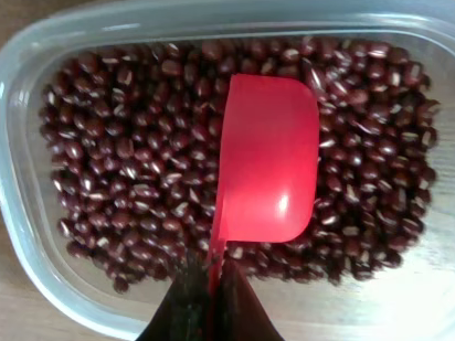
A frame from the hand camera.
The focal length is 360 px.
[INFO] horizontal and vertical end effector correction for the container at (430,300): Right: 111 mm and down: 80 mm
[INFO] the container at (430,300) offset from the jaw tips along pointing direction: 65 mm
